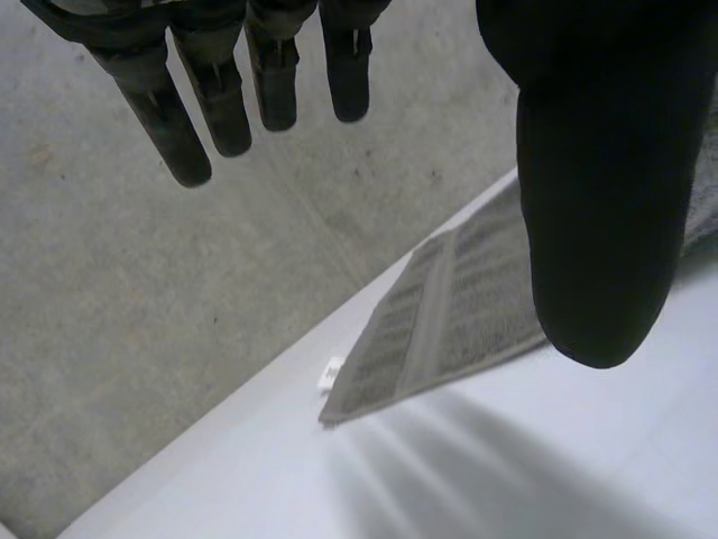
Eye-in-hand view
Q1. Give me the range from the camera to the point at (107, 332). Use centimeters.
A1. Roughly 60.0 cm.

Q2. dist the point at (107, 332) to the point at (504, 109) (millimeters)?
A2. Roughly 735 mm.

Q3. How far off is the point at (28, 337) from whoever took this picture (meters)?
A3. Roughly 0.573 m.

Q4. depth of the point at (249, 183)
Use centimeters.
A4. Roughly 65.4 cm.

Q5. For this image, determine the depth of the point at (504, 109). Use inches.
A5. Roughly 30.9 in.

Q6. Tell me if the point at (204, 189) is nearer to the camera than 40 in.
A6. Yes.

